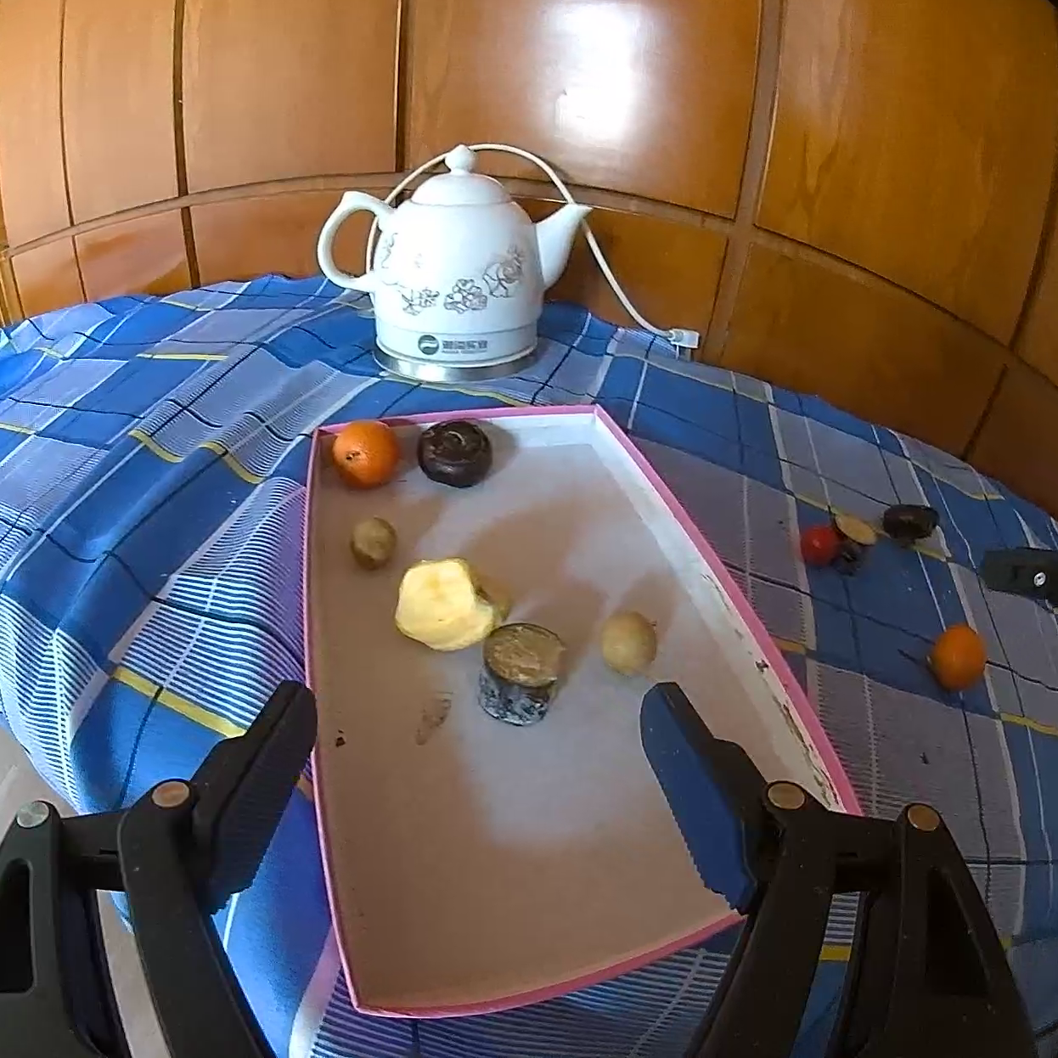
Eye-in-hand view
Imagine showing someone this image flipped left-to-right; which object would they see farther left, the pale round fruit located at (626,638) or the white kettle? The pale round fruit
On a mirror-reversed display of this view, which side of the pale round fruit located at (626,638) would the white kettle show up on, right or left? Right
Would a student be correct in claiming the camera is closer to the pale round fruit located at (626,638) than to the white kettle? Yes
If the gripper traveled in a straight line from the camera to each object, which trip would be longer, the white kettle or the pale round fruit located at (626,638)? The white kettle
